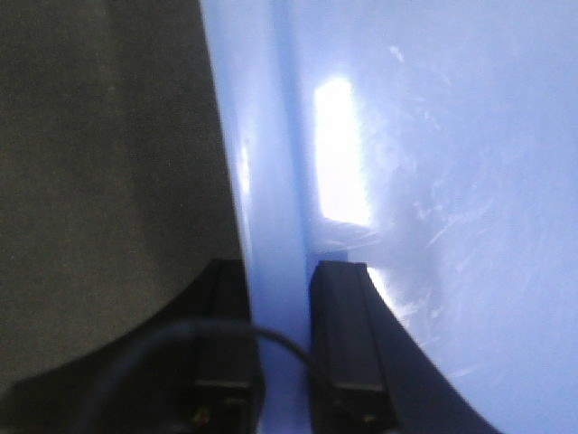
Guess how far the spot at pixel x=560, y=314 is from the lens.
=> 14.2 cm.
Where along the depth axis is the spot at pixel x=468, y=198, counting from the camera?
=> 14.1 cm.
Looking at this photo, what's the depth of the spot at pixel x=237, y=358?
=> 7.9 cm.
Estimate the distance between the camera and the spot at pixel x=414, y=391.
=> 6.8 cm.
